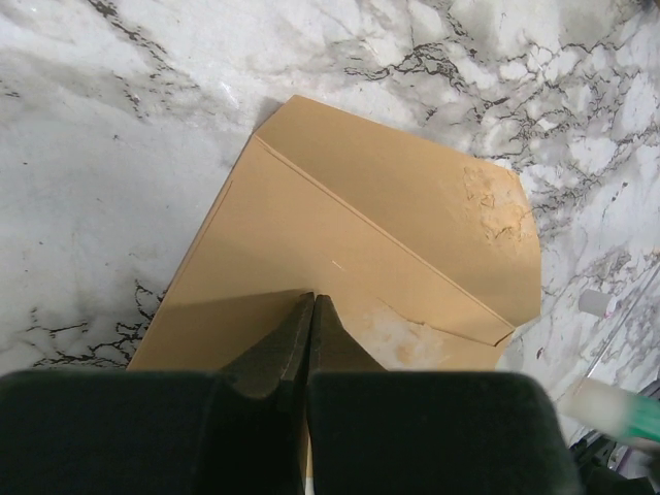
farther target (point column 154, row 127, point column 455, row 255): Point column 455, row 255
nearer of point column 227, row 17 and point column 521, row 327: Point column 227, row 17
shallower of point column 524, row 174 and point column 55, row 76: Point column 55, row 76
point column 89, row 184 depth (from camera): 0.10 meters
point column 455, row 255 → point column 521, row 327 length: 0.12 meters
